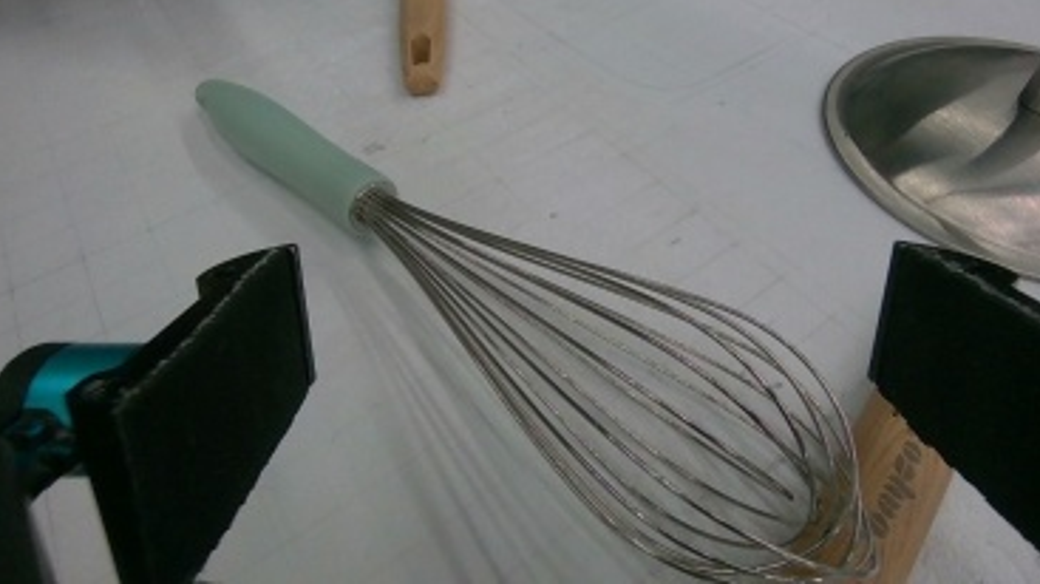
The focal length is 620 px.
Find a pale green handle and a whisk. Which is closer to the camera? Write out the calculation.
Pale green handle: at (270, 137), depth ≈ 23.6 cm
Whisk: at (673, 406), depth ≈ 17.3 cm
Compare the depths: 17.3 < 23.6
Closer to the camera: whisk
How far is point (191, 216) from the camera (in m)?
0.234
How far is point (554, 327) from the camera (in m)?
0.192
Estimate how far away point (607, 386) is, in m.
0.180
